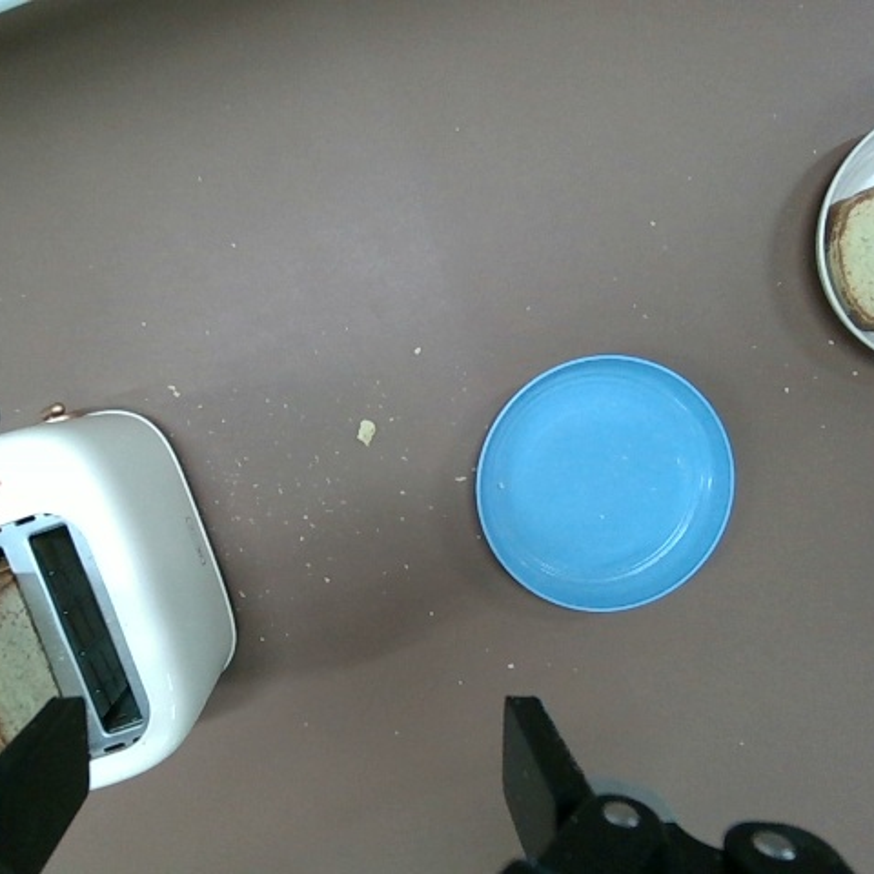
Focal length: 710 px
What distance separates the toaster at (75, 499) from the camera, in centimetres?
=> 40.5 cm
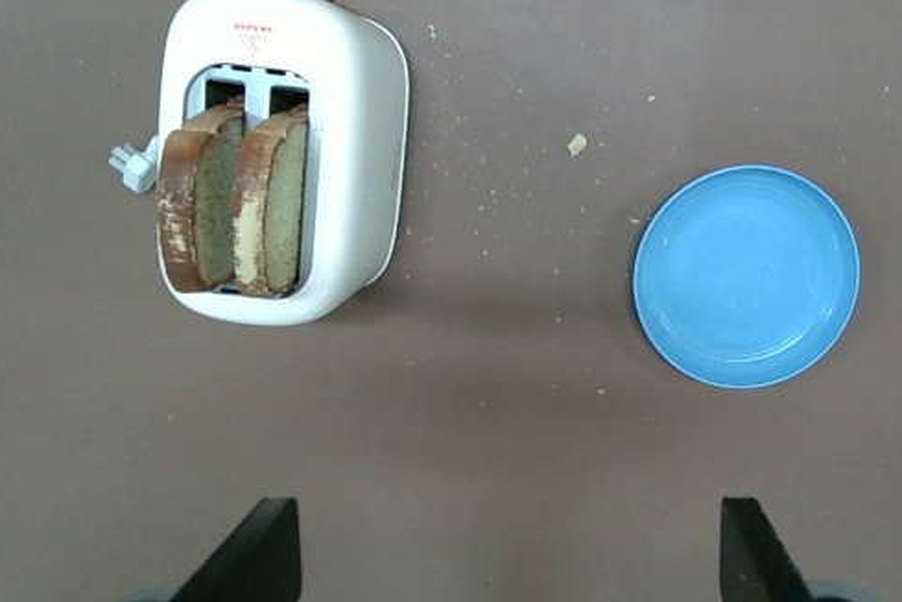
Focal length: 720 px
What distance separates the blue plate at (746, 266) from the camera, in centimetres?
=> 63.7 cm
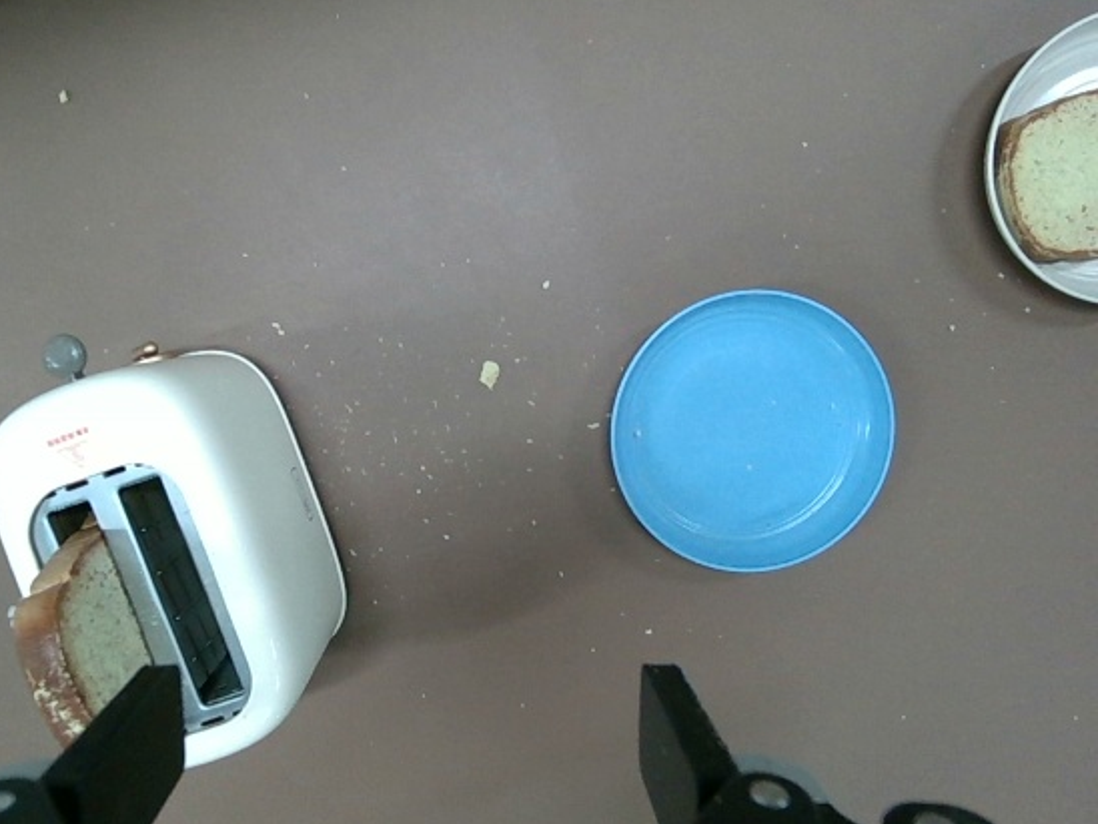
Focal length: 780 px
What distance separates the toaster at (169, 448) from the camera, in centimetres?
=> 40.6 cm
